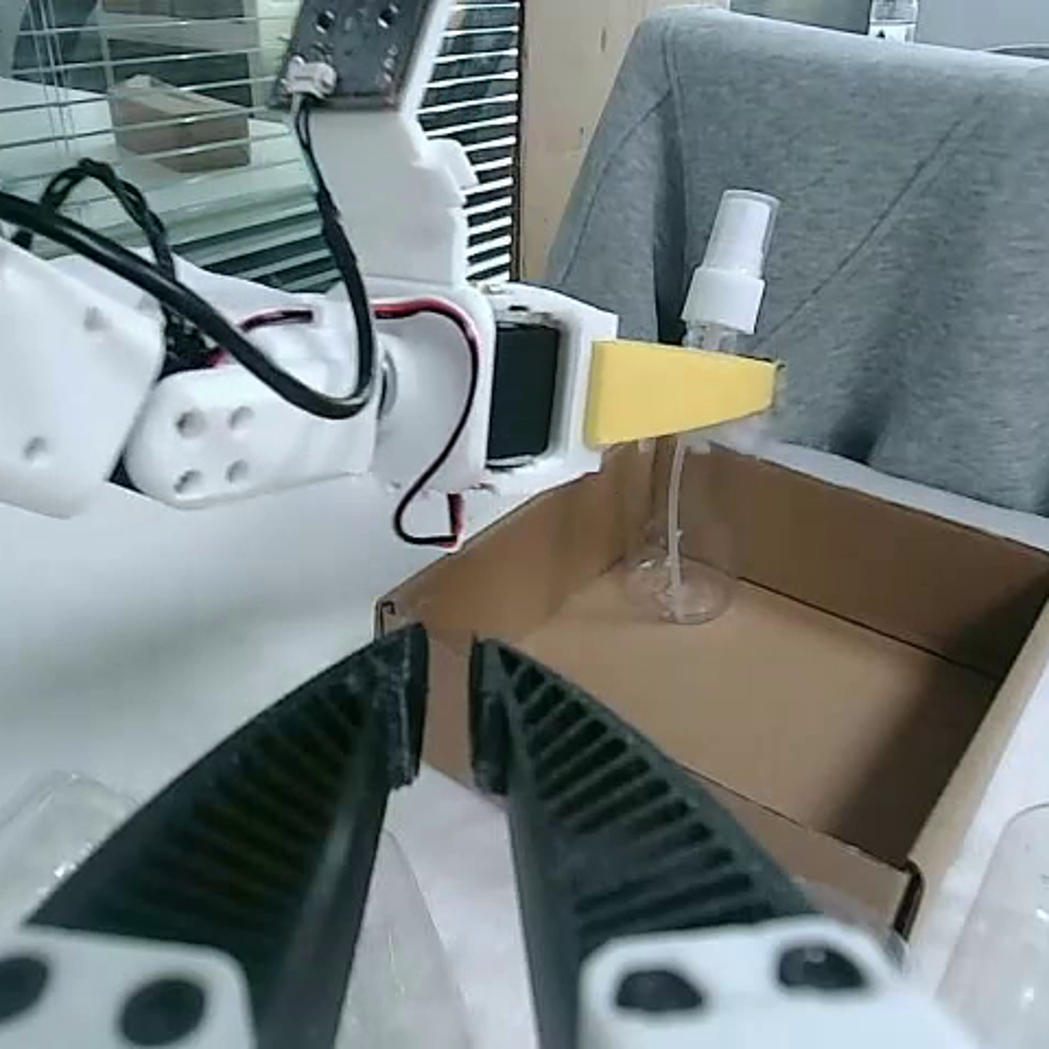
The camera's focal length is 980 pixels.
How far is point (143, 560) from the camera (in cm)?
38.5
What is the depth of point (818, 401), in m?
0.488
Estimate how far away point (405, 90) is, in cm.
19.7
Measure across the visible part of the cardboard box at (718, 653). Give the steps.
Actual span ≈ 15.9 cm
Edges: (448, 559), (1001, 753)
Apparent span = √((1001 - 448)² + (753 - 559)²) = 586 px
